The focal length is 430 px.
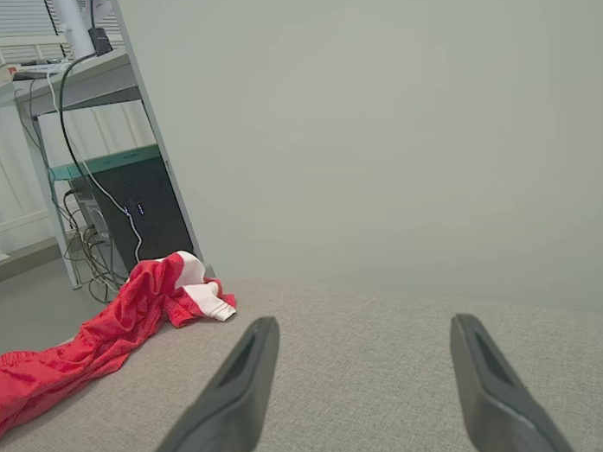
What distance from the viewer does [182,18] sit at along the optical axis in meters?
0.93

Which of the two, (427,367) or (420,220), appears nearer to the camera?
(427,367)

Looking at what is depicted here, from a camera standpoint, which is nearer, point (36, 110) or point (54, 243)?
point (36, 110)

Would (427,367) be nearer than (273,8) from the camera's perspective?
Yes

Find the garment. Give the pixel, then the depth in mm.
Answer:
(90, 344), 434 mm

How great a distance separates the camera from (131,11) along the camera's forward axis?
1.01m

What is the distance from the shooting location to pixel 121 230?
1.71 metres

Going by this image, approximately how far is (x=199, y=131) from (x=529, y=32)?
70.9 centimetres

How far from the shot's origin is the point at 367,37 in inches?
27.53

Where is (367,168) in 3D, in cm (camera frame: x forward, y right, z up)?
(78.1, 11.9, 10.2)

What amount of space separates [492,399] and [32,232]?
2774 millimetres

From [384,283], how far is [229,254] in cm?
44.1

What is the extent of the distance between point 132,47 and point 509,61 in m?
0.82

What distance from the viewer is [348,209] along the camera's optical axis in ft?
2.75

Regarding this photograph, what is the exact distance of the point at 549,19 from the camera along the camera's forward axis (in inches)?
20.99

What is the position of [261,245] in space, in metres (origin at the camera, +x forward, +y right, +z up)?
(1.029, -0.093, -0.047)

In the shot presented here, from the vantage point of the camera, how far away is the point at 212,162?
40.63 inches

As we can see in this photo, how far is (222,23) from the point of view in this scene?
87.2 centimetres
